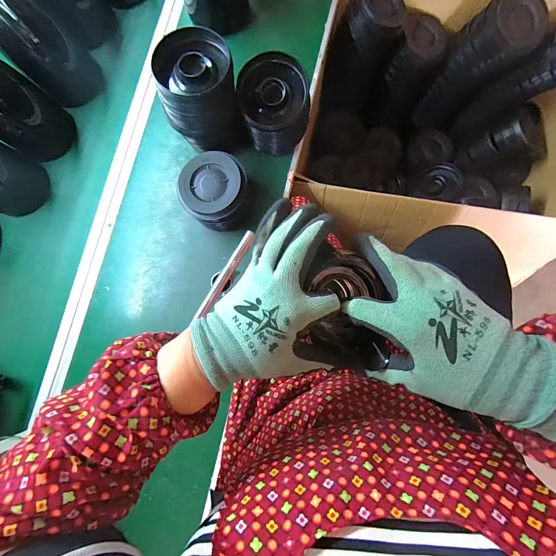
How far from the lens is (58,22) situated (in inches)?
21.90

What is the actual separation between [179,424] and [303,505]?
11.3 centimetres

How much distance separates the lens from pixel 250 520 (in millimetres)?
212

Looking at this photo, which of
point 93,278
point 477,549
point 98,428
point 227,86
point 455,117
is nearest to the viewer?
point 477,549

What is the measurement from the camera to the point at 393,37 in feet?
2.125

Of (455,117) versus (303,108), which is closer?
(303,108)

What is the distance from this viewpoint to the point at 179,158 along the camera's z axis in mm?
590

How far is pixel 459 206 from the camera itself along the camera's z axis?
0.561m

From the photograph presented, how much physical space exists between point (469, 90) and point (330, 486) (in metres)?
0.893

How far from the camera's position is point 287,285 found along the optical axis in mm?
226

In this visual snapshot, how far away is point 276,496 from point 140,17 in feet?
3.043

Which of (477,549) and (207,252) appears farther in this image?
(207,252)

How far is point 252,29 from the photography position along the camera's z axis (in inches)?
24.33

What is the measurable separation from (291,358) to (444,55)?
84.3 cm

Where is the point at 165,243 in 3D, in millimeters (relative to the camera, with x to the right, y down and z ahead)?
(-224, -69, 568)

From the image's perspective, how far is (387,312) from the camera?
0.219 m

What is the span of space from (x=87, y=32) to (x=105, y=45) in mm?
35

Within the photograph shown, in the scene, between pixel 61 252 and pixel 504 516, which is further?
pixel 61 252

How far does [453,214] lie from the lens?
57.1 cm

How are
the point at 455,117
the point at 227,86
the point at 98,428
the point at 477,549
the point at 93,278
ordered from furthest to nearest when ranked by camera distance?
the point at 455,117
the point at 93,278
the point at 227,86
the point at 98,428
the point at 477,549

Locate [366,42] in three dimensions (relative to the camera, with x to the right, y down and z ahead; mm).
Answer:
(205, -545, 659)

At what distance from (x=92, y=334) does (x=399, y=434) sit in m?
0.549

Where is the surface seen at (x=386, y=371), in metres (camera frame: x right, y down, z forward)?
(0.092, 0.079, 0.241)
